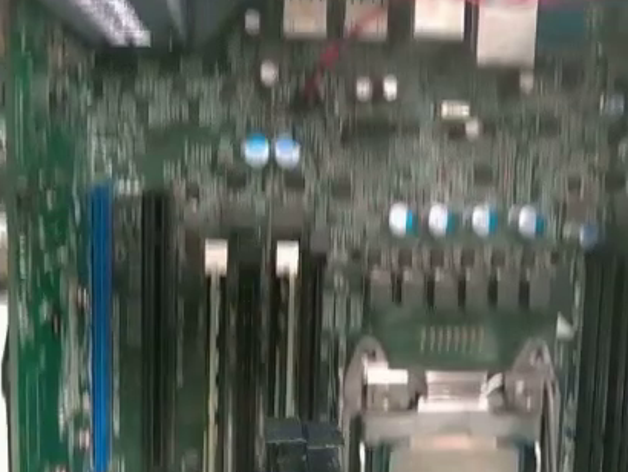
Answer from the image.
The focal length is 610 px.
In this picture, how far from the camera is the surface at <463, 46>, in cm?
17.1 cm
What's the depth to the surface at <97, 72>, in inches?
7.2 in
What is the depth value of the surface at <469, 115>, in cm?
19.7 cm
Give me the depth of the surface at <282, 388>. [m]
0.198 m
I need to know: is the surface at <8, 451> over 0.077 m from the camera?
yes
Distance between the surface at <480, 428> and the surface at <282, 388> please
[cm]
6.6 cm
